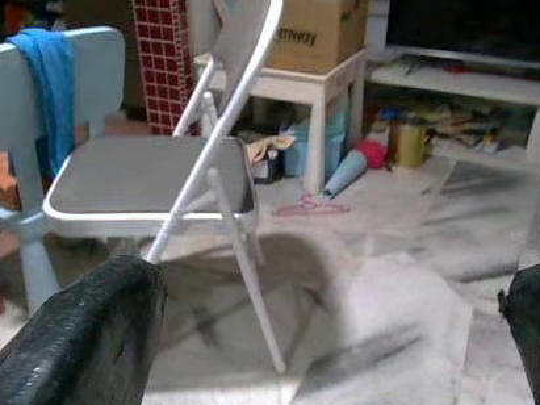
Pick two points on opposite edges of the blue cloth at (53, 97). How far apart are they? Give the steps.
Physical span ≈ 24.9 cm
Edges: (35, 27), (68, 155)
Span in pixels = √((68 − 35)² + (155 − 27)²) = 132 px
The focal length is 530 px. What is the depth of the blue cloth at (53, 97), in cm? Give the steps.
Depth = focal length × physical span ÷ span in pixels = 530 × 24.9 ÷ 132 = 100.0 cm
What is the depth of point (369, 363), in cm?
119.7
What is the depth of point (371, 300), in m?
1.382
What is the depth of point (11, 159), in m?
1.075
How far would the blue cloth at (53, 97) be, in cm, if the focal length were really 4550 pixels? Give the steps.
Depth = focal length × physical span ÷ span in pixels = 4550 × 24.9 ÷ 132 = 858.3 cm
